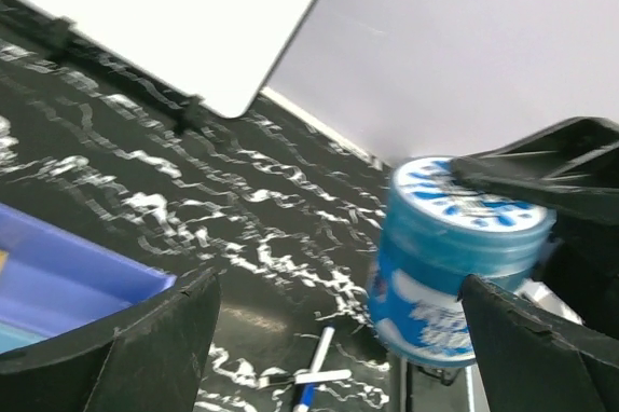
gripper approach offset of the end light blue bin at pixel (63, 283) ... 11 cm
the blue-capped pen at pixel (303, 407) forward distance from tips along the gripper's axis ... 6 cm
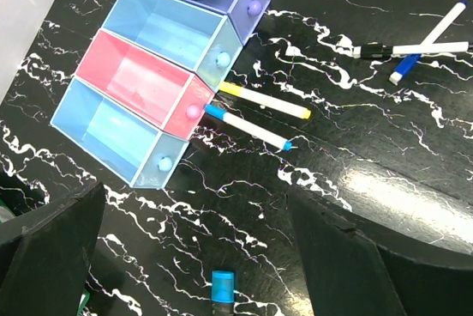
gripper approach offset of the blue-capped pen at pixel (403, 69) ... 22 cm
the yellow-ended pen at pixel (260, 99) forward distance from tips along the gripper's axis ... 24 cm
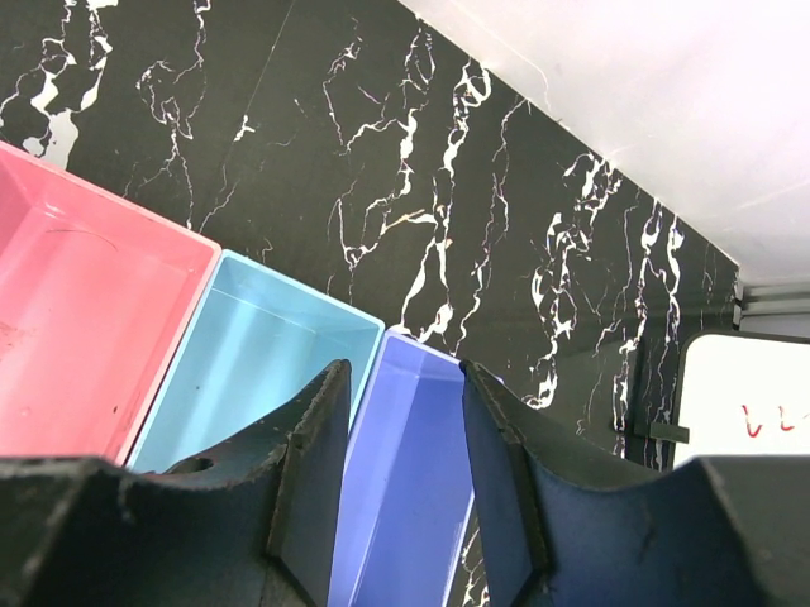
gripper approach offset of the pink bin at pixel (103, 278) ... 7 cm
the light blue bin at pixel (262, 334) forward distance from tips along the gripper's axis ... 7 cm
